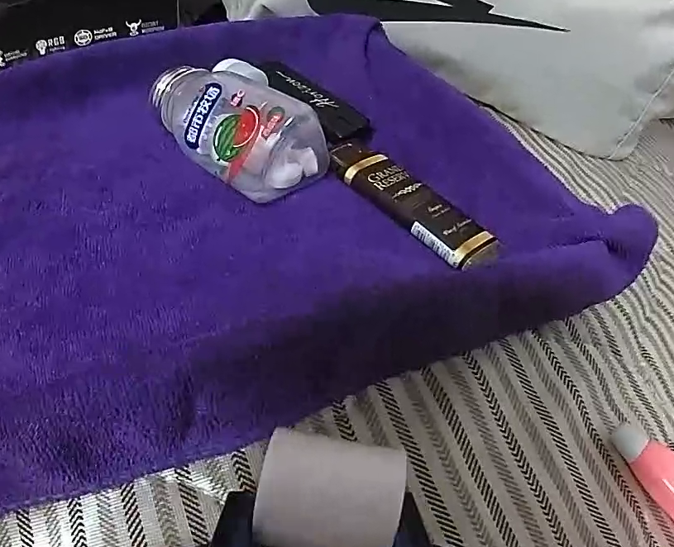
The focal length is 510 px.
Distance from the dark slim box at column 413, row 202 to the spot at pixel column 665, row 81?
188 mm.
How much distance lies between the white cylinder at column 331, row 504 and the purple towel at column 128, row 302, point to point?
97 mm.
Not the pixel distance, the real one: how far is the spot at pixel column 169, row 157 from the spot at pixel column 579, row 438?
195 mm.
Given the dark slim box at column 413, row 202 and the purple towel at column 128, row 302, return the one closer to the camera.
The purple towel.
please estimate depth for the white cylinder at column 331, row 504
98 mm.
